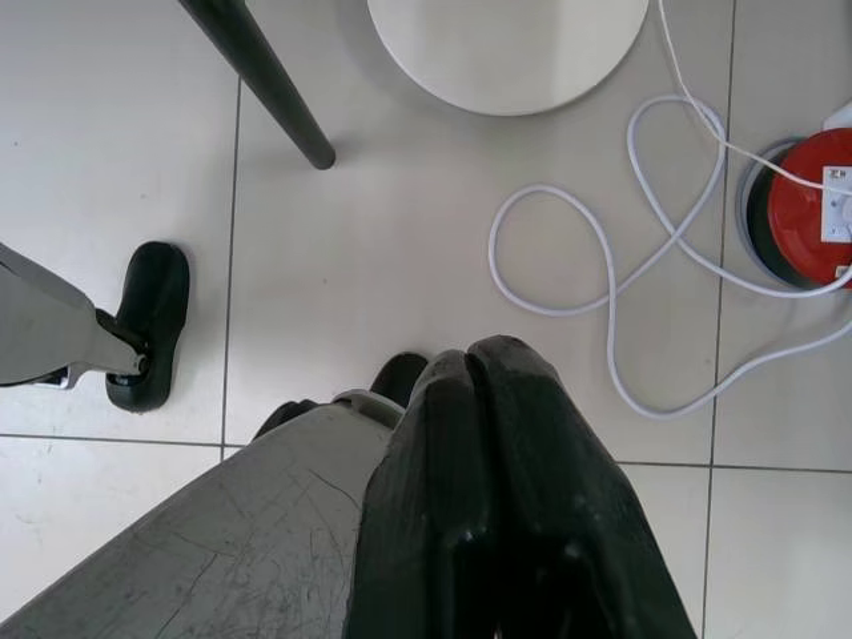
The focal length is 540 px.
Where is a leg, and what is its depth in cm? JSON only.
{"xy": [226, 20], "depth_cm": 32.4}
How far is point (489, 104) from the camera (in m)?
0.62
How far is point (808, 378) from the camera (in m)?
0.65
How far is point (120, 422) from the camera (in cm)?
64.7
